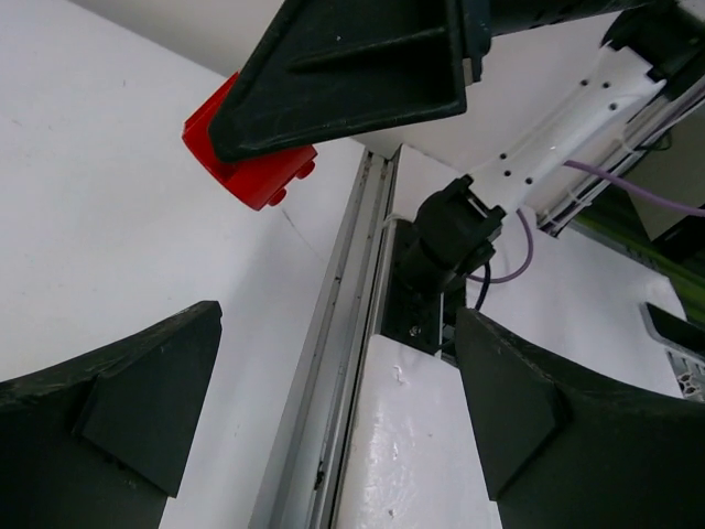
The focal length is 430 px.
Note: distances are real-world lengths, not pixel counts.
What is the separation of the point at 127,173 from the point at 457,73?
448 mm

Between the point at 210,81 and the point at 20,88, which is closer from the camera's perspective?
the point at 20,88

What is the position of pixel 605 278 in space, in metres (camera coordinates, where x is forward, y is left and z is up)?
(0.761, -0.448, -0.017)

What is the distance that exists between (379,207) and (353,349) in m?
0.254

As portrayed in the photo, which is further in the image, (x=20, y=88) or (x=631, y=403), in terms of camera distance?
(x=20, y=88)

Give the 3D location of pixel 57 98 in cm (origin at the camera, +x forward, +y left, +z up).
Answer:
(50.0, 34.5, 19.9)

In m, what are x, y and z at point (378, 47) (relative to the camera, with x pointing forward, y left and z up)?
(0.127, -0.008, 0.065)

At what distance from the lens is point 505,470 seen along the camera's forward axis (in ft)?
0.333

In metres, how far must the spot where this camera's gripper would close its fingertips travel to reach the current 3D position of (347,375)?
0.308

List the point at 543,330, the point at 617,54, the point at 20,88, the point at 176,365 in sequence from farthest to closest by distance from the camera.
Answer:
the point at 543,330 → the point at 20,88 → the point at 617,54 → the point at 176,365

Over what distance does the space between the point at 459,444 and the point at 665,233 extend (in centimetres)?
329.1

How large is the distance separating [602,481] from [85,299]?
1.348ft

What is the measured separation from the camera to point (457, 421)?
1.481ft

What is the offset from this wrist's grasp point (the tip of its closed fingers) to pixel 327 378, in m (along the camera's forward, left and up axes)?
(0.283, 0.019, -0.093)

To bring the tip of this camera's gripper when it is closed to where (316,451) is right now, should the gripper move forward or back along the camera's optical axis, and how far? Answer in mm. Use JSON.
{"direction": "forward", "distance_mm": 234}

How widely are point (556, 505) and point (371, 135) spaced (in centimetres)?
71.1

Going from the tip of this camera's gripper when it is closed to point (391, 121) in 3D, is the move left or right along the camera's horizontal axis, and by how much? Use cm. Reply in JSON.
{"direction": "right", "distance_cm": 1.8}

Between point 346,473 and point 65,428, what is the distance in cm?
33.7

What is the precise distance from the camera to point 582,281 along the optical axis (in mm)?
721

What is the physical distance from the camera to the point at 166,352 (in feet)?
0.361

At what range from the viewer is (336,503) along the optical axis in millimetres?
360

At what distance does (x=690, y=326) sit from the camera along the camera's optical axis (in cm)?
75.2

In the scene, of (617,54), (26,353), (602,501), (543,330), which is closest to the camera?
(602,501)

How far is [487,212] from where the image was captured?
42.9 cm

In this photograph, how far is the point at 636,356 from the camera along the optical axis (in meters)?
0.657

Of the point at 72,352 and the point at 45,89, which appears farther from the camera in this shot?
the point at 45,89

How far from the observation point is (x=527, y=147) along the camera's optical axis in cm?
42.4
